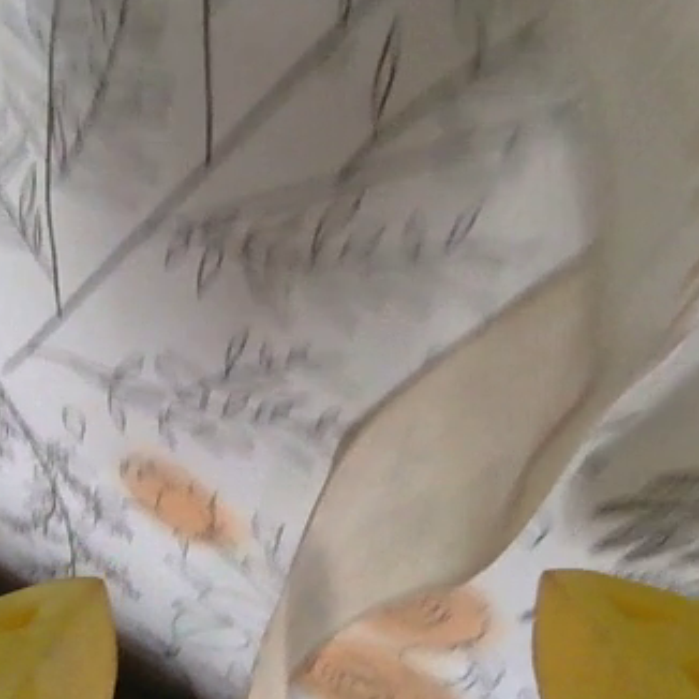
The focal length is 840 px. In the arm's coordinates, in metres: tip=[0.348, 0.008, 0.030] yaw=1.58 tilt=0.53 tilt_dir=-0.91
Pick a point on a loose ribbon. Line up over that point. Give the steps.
Loose ribbon: pixel (449, 468)
Going straight down, the gripper lands at: (379, 499)
Error right in the picture ≈ 0.008 m
Error up in the picture ≈ 0.010 m
Picture right, in the arm's axes = (cos(yaw), sin(yaw)) = (cos(1.58), sin(1.58)) = (-0.009, 1.000)
Picture up, in the arm's axes = (-sin(yaw), cos(yaw)) = (-1.000, -0.009)
Move = error right × picture right + error up × picture up = 0.008 × (-0.009, 1.000) + 0.010 × (-1.000, -0.009) = (-0.010, 0.008) m
New position = tip + move = (0.348, 0.008) + (-0.010, 0.008) = (0.338, 0.016) m
Length of the move = √((-0.010)² + 0.008²) = 0.013 m
Lined up before the move (within 0.02 m)? 0.013 < 0.02, so yes
